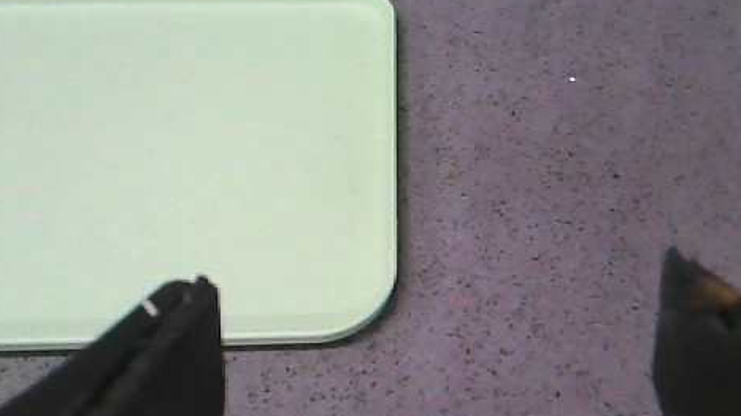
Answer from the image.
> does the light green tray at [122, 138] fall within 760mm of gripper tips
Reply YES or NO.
YES.
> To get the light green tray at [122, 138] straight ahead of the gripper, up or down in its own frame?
Down.
